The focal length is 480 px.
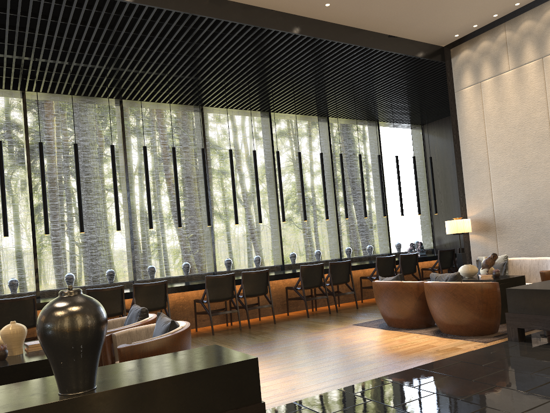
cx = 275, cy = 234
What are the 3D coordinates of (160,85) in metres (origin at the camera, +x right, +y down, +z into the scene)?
(-1.89, -2.46, 7.86)

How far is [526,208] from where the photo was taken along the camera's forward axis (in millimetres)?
6800

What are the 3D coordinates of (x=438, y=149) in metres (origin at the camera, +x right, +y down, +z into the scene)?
(4.02, -2.09, 11.74)

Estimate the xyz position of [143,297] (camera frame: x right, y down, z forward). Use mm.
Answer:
(-1727, 820, 6253)

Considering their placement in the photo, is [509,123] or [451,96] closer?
[509,123]

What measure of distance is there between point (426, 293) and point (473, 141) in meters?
3.34

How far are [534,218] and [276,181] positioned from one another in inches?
189

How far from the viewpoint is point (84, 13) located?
579cm

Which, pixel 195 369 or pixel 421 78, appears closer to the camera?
pixel 195 369

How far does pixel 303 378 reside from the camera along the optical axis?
157 inches

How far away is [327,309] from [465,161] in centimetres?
332

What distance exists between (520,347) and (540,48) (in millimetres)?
4374

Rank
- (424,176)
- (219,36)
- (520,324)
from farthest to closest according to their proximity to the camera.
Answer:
1. (424,176)
2. (219,36)
3. (520,324)

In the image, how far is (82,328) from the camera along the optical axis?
2.12m

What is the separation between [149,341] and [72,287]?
107 centimetres

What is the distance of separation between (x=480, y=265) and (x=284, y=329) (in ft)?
9.70

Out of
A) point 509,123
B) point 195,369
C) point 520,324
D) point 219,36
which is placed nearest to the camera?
point 195,369

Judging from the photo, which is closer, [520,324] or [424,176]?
[520,324]

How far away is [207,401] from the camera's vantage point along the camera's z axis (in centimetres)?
243

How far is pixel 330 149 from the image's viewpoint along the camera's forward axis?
34.5ft

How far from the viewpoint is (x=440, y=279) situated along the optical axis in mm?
5171

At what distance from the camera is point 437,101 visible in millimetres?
10150

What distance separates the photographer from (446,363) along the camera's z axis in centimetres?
404
